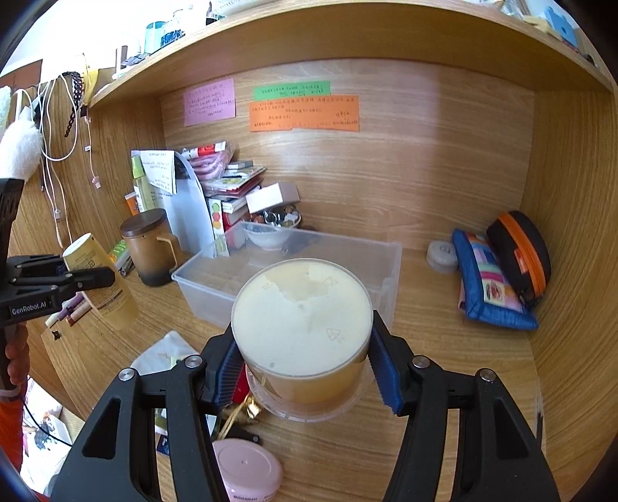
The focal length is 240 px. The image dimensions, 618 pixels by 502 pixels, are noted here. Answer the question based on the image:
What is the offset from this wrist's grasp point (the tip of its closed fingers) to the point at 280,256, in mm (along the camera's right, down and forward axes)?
(-41, -38, 270)

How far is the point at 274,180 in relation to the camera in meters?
0.45

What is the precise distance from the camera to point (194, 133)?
44.6 cm

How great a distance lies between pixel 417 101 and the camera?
0.29 meters

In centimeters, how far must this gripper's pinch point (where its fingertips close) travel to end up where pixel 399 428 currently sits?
16.0

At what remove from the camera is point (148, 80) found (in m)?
0.23

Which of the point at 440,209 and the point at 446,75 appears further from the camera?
the point at 440,209

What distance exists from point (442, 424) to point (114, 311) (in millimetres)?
266

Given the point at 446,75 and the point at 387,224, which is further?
the point at 387,224

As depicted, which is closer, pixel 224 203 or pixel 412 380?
pixel 412 380

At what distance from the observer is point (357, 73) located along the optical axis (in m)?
0.29

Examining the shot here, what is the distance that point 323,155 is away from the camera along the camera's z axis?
395 millimetres

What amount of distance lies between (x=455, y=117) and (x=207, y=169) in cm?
42.9

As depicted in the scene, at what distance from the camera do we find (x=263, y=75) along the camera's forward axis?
1.102ft

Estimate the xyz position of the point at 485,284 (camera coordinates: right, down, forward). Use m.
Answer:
(0.232, 0.034, 0.240)

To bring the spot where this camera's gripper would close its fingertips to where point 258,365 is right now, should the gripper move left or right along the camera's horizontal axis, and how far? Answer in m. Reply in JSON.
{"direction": "left", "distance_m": 0.017}

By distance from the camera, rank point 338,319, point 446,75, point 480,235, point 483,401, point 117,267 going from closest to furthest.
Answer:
point 483,401
point 338,319
point 446,75
point 480,235
point 117,267

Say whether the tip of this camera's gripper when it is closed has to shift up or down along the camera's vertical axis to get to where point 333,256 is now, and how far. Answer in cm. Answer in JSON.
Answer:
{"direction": "up", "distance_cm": 3.7}

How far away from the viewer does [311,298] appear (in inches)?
3.62

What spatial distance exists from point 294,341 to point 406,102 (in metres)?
0.39

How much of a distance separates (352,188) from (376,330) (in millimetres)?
358

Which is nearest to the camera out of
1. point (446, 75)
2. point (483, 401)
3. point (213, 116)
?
point (483, 401)

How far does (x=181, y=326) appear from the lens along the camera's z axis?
0.29m

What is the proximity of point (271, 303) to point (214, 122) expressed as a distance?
1.575ft

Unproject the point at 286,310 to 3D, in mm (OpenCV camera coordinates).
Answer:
(-7, 20, 89)

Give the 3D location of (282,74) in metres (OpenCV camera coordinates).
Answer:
(-0.038, -0.319, 0.327)
